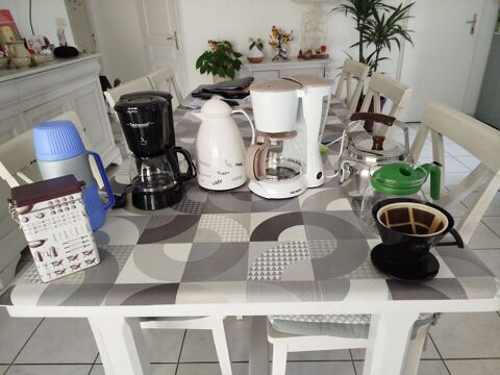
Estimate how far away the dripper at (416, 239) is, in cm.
66.3
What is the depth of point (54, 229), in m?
0.631
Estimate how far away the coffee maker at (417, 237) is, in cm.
66.3
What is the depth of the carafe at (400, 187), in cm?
75.2
